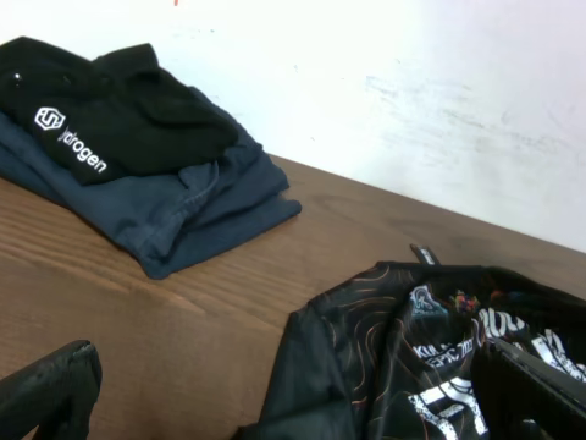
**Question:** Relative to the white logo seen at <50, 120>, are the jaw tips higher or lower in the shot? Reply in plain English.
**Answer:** In the shot, the jaw tips appear lower than the white logo seen at <50, 120>.

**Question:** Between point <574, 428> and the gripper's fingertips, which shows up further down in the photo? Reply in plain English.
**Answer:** In the photo, point <574, 428> appears further down.

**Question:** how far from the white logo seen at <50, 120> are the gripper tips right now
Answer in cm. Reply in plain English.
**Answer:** Straight-line range from the fingertips to the white logo seen at <50, 120>: 34.2 centimeters.

